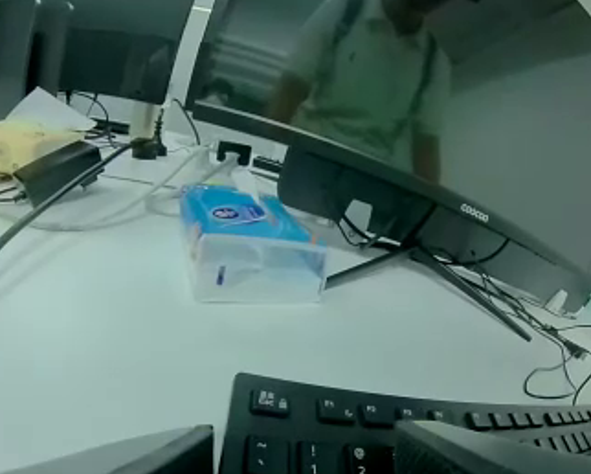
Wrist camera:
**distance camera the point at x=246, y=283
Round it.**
0.19m

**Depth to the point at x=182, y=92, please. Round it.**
0.55m

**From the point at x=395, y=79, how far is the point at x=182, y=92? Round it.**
0.48m

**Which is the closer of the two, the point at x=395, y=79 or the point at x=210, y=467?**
the point at x=210, y=467

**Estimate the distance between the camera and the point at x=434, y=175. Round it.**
0.27m

